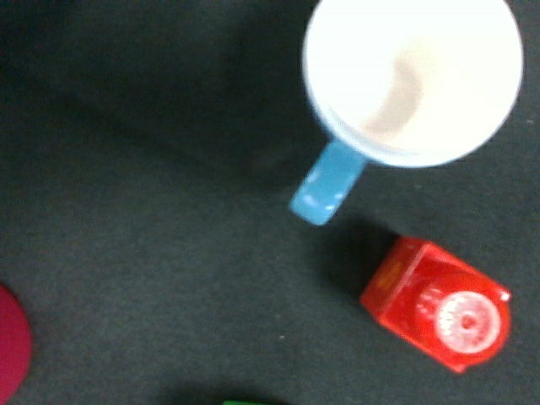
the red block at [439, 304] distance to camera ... 15 cm
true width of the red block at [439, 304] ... 3 cm
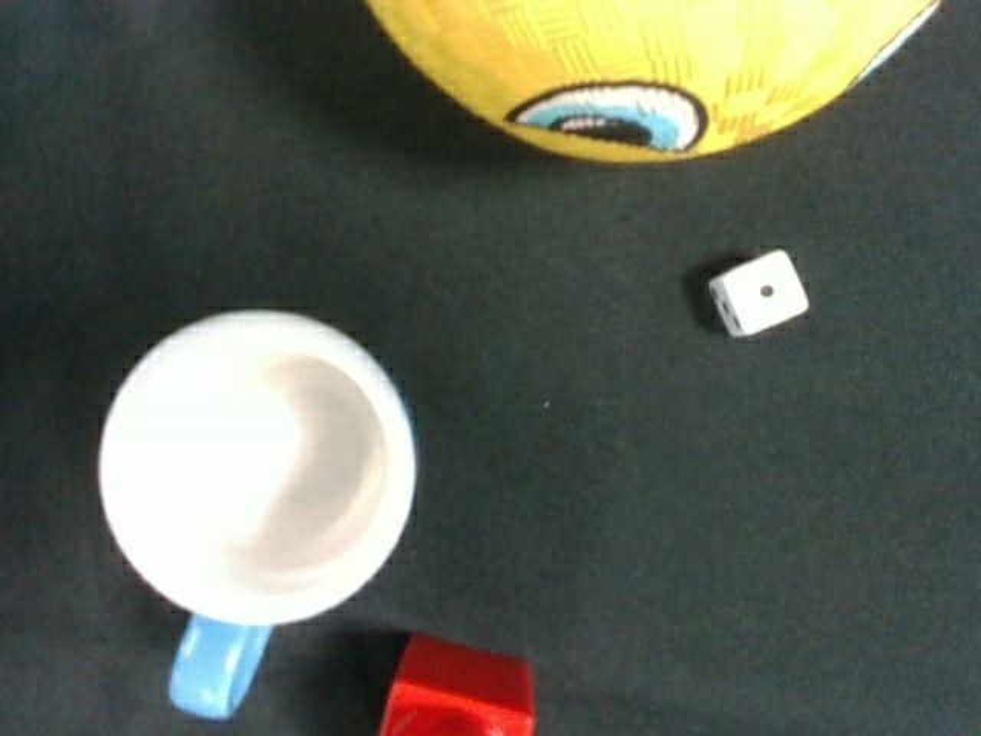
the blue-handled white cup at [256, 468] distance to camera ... 23 cm
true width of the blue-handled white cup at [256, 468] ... 6 cm
